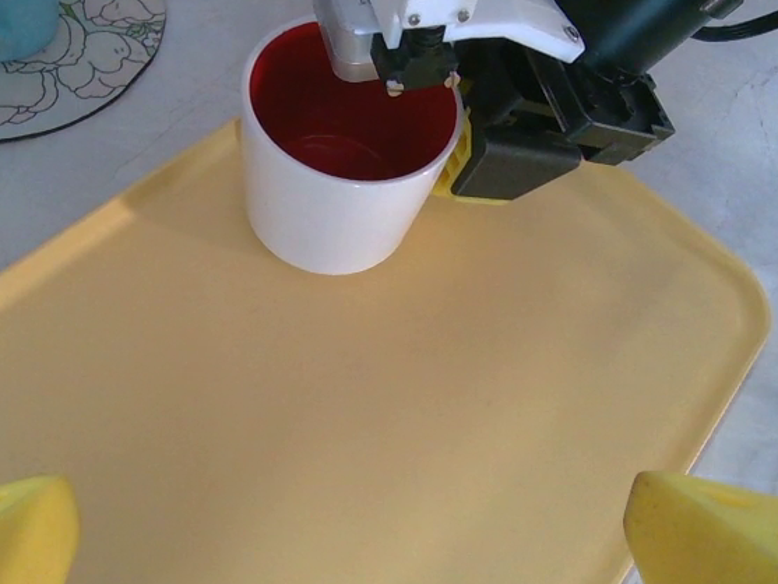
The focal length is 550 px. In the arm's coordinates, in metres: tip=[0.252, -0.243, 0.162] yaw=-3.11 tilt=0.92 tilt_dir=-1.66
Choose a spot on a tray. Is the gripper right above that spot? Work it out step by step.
Tray: pixel (327, 449)
Spot straight below the gripper: (293, 537)
Error right in the picture ≈ 0.012 m
Error up in the picture ≈ 0.035 m
Picture right, in the arm's axes = (cos(yaw), sin(yaw)) = (cos(-3.11), sin(-3.11)) = (-1.000, -0.032)
Picture up, in the arm's axes = (-sin(yaw), cos(yaw)) = (0.032, -1.000)
Move = error right * picture right + error up * picture up = 0.012 * (-1.000, -0.032) + 0.035 * (0.032, -1.000) = (-0.011, -0.035) m
Target = tip + move = (0.252, -0.243) + (-0.011, -0.035) = (0.241, -0.278) m
Distance to move = sqrt((-0.011)^2 + (-0.035)^2) = 0.037 m
Lined up (within 0.02 m)? 0.037 >= 0.02, so no
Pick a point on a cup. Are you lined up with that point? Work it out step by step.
Cup: pixel (327, 211)
Spot straight below the gripper: (293, 537)
Error right in the picture ≈ 0.005 m
Error up in the picture ≈ 0.114 m
Picture right, in the arm's axes = (cos(yaw), sin(yaw)) = (cos(-3.11), sin(-3.11)) = (-1.000, -0.032)
Picture up, in the arm's axes = (-sin(yaw), cos(yaw)) = (0.032, -1.000)
Move = error right * picture right + error up * picture up = 0.005 * (-1.000, -0.032) + 0.114 * (0.032, -1.000) = (-0.001, -0.114) m
Target = tip + move = (0.252, -0.243) + (-0.001, -0.114) = (0.251, -0.357) m
Distance to move = sqrt((-0.001)^2 + (-0.114)^2) = 0.114 m
Lined up (within 0.02 m)? 0.114 >= 0.02, so no
